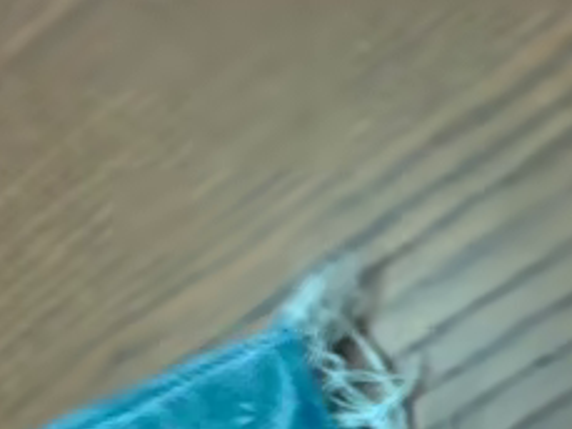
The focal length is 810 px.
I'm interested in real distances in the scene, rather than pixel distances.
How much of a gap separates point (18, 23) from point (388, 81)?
98mm

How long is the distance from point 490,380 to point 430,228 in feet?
0.106

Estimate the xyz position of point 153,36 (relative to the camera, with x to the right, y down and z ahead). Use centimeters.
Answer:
(-3.0, -4.1, 19.5)

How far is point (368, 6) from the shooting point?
0.175 m

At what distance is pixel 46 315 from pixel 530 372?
0.111 meters

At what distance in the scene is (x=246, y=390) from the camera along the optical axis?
0.156m

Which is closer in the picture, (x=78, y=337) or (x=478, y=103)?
(x=478, y=103)

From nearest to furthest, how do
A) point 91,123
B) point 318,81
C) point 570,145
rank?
point 570,145 → point 318,81 → point 91,123

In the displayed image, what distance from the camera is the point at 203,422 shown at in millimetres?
158

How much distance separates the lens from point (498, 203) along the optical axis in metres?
0.157

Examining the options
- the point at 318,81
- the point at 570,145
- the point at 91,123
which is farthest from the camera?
the point at 91,123

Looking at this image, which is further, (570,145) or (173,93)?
(173,93)

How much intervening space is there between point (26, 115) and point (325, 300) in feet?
0.299

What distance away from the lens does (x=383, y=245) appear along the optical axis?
16.4cm

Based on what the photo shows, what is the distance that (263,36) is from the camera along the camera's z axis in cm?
18.4

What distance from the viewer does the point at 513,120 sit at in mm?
159

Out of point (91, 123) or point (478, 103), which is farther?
point (91, 123)

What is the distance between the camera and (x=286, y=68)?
18.0 centimetres

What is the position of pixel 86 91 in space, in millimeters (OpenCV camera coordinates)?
(-47, -29, 200)

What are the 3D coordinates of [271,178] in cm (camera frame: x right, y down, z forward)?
(-0.3, -0.7, 17.6)

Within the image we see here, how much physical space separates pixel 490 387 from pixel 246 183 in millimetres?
68

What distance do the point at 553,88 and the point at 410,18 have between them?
0.110 feet

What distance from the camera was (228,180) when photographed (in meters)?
0.180
